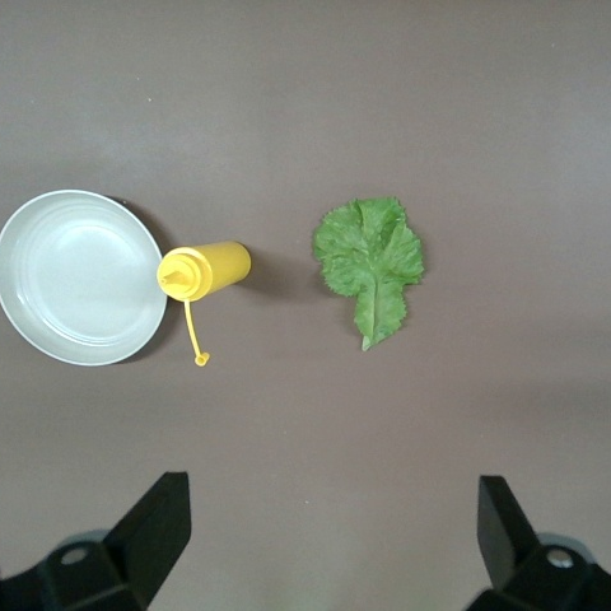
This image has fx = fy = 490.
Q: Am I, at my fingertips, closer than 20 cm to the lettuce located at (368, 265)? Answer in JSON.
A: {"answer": false}
